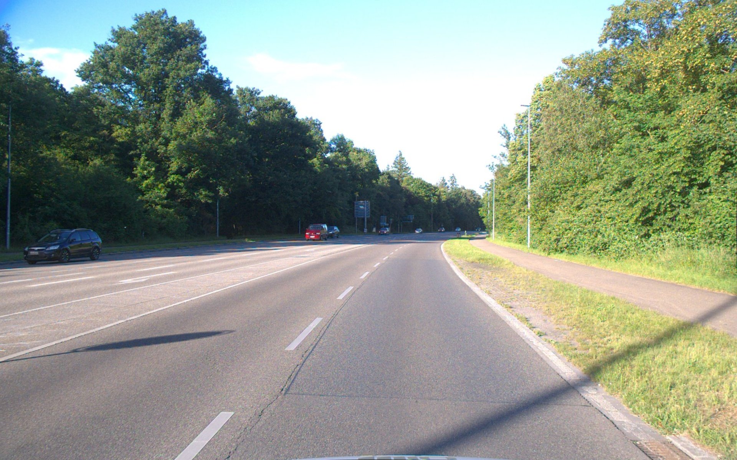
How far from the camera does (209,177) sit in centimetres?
7343

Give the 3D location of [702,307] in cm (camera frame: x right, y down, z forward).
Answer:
(665, 157, 1256)

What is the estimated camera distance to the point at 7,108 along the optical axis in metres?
35.8

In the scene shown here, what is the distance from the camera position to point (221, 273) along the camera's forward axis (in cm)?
2130

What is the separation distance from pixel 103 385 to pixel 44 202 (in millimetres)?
41027

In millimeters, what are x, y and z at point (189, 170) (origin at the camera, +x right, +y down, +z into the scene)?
(-21253, -6086, 70959)

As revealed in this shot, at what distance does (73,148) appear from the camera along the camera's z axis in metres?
57.6

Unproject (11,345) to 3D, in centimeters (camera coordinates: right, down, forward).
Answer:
(-473, 149, 807)

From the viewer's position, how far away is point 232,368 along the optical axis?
697cm

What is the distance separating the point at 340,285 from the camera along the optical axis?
17.4m

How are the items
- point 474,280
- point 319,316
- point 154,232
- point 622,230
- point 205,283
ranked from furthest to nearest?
point 154,232 → point 622,230 → point 474,280 → point 205,283 → point 319,316

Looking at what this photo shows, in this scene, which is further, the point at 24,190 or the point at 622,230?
the point at 24,190

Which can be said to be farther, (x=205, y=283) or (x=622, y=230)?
(x=622, y=230)

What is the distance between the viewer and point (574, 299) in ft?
48.0

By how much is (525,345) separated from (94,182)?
46029 millimetres

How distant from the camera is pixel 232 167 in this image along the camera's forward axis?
64065 millimetres

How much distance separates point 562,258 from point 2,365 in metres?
27.9

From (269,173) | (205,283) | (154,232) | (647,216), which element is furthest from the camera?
(269,173)

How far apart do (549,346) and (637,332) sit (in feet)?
5.79

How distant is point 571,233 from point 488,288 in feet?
54.4

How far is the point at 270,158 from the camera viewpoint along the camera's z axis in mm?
78964

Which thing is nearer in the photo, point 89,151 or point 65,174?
point 65,174

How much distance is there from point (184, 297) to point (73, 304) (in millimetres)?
2249
